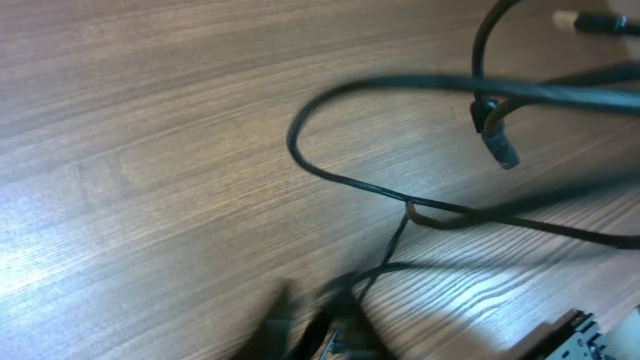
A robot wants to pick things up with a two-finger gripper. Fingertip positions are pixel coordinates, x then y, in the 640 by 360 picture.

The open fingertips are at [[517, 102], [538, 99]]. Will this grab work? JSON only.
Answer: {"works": false, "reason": "too_narrow"}

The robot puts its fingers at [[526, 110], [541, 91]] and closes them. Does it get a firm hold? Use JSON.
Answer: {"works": false, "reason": "finger_hits_object"}

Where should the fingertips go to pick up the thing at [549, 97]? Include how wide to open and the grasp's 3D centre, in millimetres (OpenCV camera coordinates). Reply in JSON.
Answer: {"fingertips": [[533, 88], [541, 112]], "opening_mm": 42, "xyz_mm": [362, -134, 536]}

